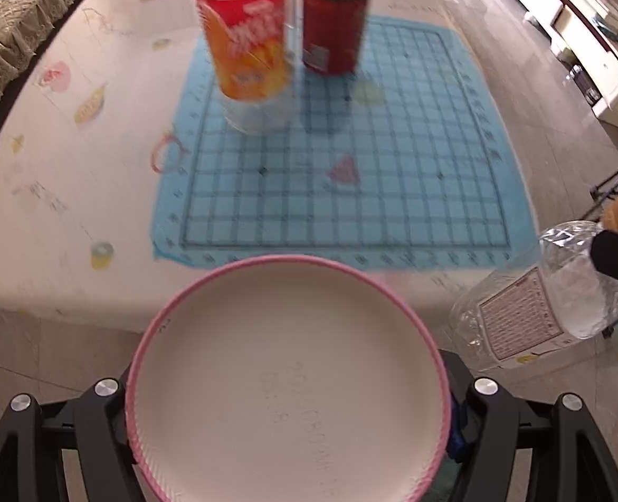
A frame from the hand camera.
Prompt: hey which is further back, the point at (482, 28) or the point at (396, 67)
A. the point at (396, 67)
B. the point at (482, 28)
Response: B

Prompt: hey which is further back, the point at (86, 56) or the point at (475, 181)
A. the point at (86, 56)
B. the point at (475, 181)
Response: A

Prompt: I'd like the distance from the camera to the point at (57, 73).
A. 68.9 inches
B. 12.7 inches
C. 39.2 inches
D. 22.3 inches
Response: B

Prompt: Compute the depth of the point at (498, 154) in camera coordinates.
A. 11.6 inches
B. 25.0 inches
C. 2.5 inches
D. 5.4 inches
Response: A

Prompt: If I drew a straight line from the point at (57, 73) to the point at (475, 181), how long would it be?
A. 36.6 inches
B. 96.4 inches
C. 22.6 inches
D. 59.4 inches
Response: C

